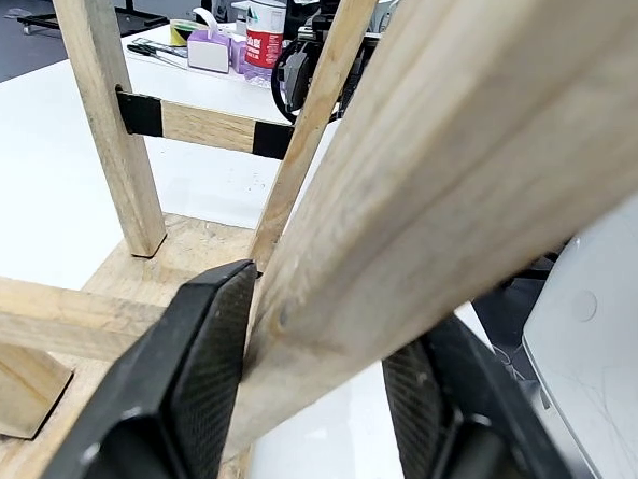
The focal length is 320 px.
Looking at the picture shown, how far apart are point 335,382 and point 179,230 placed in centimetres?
30.8

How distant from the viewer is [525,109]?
0.130 feet

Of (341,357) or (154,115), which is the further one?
(154,115)

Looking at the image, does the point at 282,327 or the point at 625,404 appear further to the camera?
the point at 625,404

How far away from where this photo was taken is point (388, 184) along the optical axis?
5.0 cm

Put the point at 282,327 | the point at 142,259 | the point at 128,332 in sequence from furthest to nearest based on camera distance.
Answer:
the point at 142,259 > the point at 128,332 > the point at 282,327

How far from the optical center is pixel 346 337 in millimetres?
63

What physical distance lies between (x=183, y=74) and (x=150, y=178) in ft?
2.079

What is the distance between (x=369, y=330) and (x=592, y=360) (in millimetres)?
258

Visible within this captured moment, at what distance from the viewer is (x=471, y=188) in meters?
0.047

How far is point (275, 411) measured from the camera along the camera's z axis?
0.092m

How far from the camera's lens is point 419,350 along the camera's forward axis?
0.061 m

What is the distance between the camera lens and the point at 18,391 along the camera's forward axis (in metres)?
0.160

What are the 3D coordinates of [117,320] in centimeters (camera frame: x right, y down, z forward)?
(-6.3, 2.5, 10.2)

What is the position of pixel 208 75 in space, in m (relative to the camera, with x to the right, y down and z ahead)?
(-0.270, -0.399, 0.819)

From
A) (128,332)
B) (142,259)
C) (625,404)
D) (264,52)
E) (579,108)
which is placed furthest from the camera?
(264,52)

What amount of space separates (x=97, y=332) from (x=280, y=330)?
0.068 metres

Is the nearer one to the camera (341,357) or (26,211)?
(341,357)

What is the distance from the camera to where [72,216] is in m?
0.330

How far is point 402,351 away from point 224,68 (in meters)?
0.925

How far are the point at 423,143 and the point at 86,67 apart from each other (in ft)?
0.777

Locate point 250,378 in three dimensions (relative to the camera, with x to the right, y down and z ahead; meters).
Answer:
(-0.018, 0.036, 0.082)

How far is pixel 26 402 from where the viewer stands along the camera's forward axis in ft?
0.539
